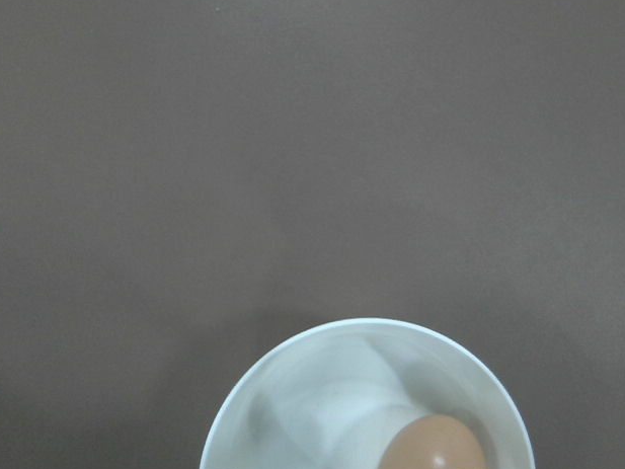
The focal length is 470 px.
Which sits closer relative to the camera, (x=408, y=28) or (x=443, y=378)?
(x=443, y=378)

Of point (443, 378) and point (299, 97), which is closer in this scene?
point (443, 378)

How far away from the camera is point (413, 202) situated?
21.9 cm

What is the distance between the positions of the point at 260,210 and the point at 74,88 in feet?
0.33

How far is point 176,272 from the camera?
21.2 centimetres

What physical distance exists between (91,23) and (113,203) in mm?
83

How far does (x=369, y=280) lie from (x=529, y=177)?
0.09 metres

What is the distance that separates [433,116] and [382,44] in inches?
1.65

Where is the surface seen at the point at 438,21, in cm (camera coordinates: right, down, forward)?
(6.0, -10.1, 22.4)

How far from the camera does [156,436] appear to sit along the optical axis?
8.17 inches

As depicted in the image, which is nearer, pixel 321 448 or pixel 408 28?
pixel 321 448

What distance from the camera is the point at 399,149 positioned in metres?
0.22

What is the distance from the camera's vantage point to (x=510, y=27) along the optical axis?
0.23 metres

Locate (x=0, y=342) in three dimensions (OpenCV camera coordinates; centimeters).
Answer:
(-13.7, 4.8, 20.6)

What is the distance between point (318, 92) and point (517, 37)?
0.10 metres

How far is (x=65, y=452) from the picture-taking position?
20.5 cm

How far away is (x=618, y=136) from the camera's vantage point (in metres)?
0.23

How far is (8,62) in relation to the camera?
212 mm

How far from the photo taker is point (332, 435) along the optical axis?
203 mm

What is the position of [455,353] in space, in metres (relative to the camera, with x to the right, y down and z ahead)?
(0.053, 0.044, 0.174)

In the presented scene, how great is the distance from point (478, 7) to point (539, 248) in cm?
11.9
